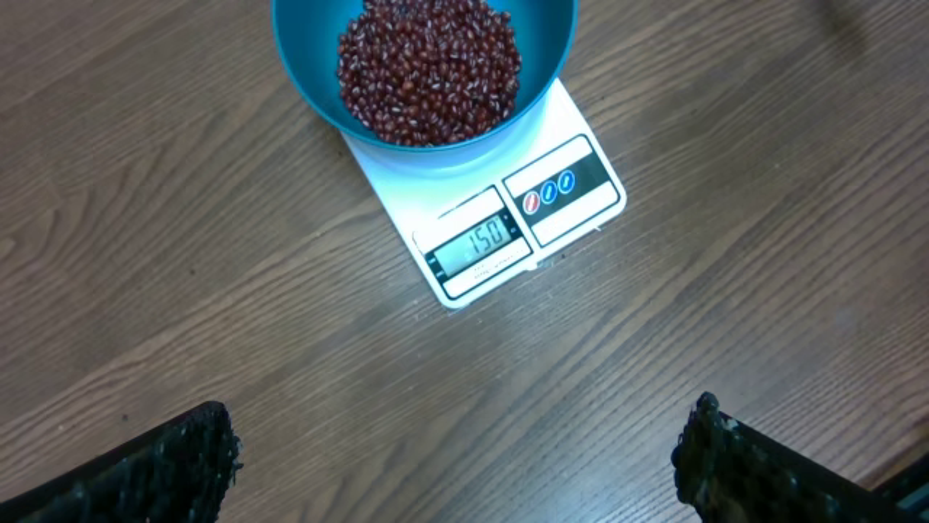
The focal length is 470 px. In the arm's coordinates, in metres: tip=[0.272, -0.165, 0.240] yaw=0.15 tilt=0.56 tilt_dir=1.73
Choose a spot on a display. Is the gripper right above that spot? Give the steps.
Display: pixel (488, 237)
Going straight down, the gripper lands at: (466, 345)
Offset right in the image ≈ 0.016 m
Offset up in the image ≈ 0.077 m
Image right, in the arm's axes = (cos(yaw), sin(yaw)) = (cos(0.15), sin(0.15)) = (0.989, 0.149)
Image up, in the arm's axes = (-sin(yaw), cos(yaw)) = (-0.149, 0.989)
Move = offset right × image right + offset up × image up = 0.016 × (0.989, 0.149) + 0.077 × (-0.149, 0.989) = (0.004, 0.079) m
New position = tip + move = (0.272, -0.165) + (0.004, 0.079) = (0.276, -0.086) m
Distance to move = √(0.004² + 0.079²) = 0.079 m
Lined up (within 0.02 m)? 0.079 ≥ 0.02, so no
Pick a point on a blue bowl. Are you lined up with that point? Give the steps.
Blue bowl: pixel (311, 21)
Going straight down, the gripper lands at: (466, 345)
Offset right in the image ≈ -0.096 m
Offset up in the image ≈ 0.201 m
Image right, in the arm's axes = (cos(yaw), sin(yaw)) = (cos(0.15), sin(0.15)) = (0.989, 0.149)
Image up, in the arm's axes = (-sin(yaw), cos(yaw)) = (-0.149, 0.989)
Move = offset right × image right + offset up × image up = -0.096 × (0.989, 0.149) + 0.201 × (-0.149, 0.989) = (-0.125, 0.184) m
New position = tip + move = (0.272, -0.165) + (-0.125, 0.184) = (0.147, 0.019) m
Distance to move = √((-0.125)² + 0.184²) = 0.222 m
Lined up (within 0.02 m)? 0.222 ≥ 0.02, so no
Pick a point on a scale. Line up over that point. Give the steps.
Scale: pixel (491, 202)
Going straight down, the gripper lands at: (466, 345)
Offset right in the image ≈ 0.017 m
Offset up in the image ≈ 0.101 m
Image right, in the arm's axes = (cos(yaw), sin(yaw)) = (cos(0.15), sin(0.15)) = (0.989, 0.149)
Image up, in the arm's axes = (-sin(yaw), cos(yaw)) = (-0.149, 0.989)
Move = offset right × image right + offset up × image up = 0.017 × (0.989, 0.149) + 0.101 × (-0.149, 0.989) = (0.002, 0.102) m
New position = tip + move = (0.272, -0.165) + (0.002, 0.102) = (0.274, -0.063) m
Distance to move = √(0.002² + 0.102²) = 0.102 m
Lined up before the move (within 0.02 m)? 0.102 ≥ 0.02, so no
